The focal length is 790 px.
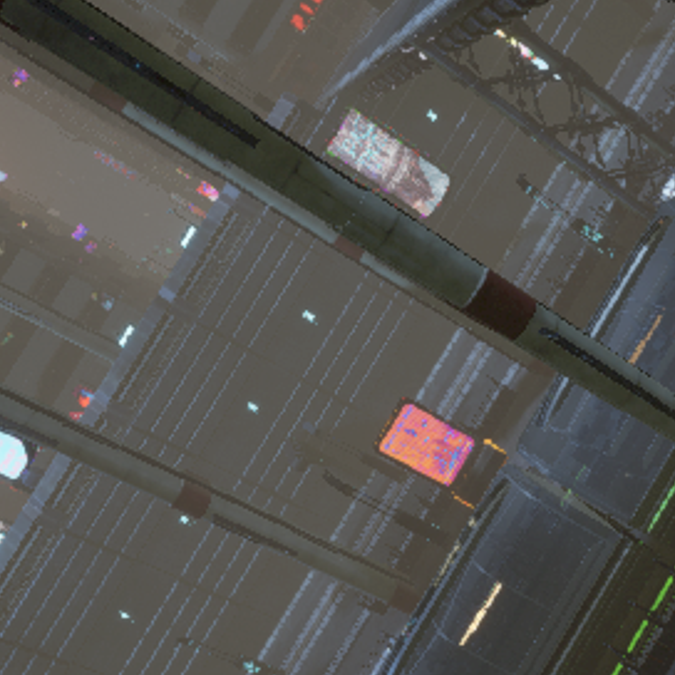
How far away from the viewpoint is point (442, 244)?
1306 cm

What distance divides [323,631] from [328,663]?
2.40 m

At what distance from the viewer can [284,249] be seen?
40925mm

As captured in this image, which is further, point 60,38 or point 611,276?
point 611,276

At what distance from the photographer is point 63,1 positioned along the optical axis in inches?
458

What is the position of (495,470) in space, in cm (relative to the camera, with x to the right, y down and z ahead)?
(632, 521, 3063)

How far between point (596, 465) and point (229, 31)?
123 feet

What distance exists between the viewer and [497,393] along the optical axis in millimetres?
34481

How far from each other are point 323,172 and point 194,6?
39.6m

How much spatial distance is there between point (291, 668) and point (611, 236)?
25403mm

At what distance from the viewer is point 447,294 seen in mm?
13244

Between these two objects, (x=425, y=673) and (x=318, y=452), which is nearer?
(x=425, y=673)

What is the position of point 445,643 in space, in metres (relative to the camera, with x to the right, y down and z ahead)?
(3.01, 8.18, 21.17)

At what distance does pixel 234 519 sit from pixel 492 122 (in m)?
24.5

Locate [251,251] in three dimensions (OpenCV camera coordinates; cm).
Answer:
(-392, -427, 4062)

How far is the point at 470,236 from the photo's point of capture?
139ft

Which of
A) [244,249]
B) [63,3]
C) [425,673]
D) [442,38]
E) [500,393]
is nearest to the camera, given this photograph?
[63,3]

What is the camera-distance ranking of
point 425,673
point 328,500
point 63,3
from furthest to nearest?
point 328,500, point 425,673, point 63,3

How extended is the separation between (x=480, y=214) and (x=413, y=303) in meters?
6.04

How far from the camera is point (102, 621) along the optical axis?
4293cm

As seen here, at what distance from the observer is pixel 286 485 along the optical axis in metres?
42.9

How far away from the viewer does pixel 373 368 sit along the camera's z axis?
42569 millimetres

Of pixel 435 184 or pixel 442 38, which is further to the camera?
pixel 435 184
